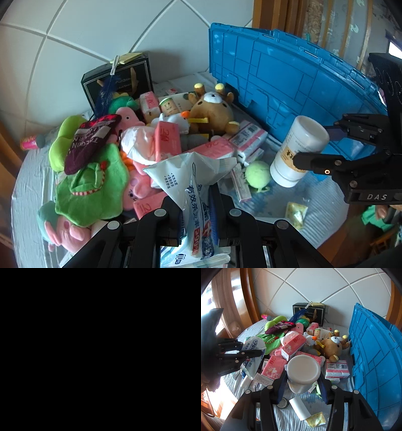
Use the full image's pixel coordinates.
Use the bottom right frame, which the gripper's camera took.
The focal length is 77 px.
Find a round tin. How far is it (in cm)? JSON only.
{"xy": [282, 402], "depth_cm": 27.3}
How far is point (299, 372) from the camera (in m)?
0.093
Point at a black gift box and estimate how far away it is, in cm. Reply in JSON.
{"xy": [309, 313], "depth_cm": 59.5}
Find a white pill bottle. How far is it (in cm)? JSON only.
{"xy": [303, 372], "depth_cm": 9.4}
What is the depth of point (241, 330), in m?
1.215
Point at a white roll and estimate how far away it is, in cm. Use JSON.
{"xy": [300, 408], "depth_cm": 23.9}
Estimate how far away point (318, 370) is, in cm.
9.7
